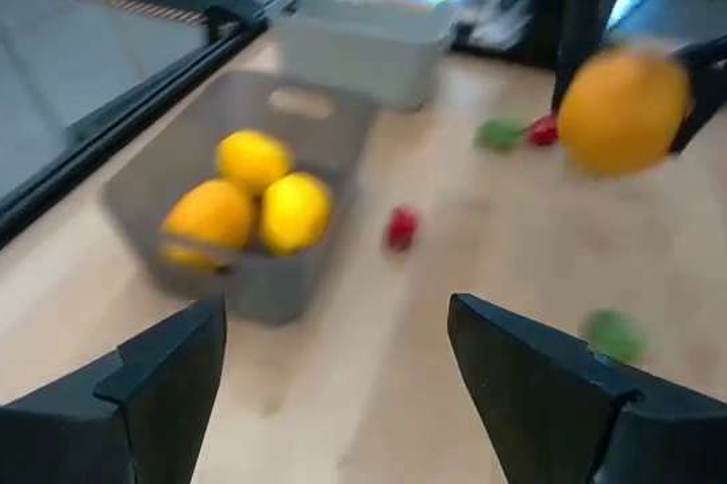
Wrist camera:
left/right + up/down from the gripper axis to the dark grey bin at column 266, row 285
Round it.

Go 3 centimeters left and 6 centimeters down.

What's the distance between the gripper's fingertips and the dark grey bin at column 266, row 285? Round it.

It measures 15 centimeters.

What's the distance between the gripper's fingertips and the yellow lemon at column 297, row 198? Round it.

It measures 21 centimeters.

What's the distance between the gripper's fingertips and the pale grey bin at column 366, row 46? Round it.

It measures 41 centimeters.

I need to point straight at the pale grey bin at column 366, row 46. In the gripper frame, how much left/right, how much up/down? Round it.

The gripper should go 6 centimeters right and 9 centimeters up.

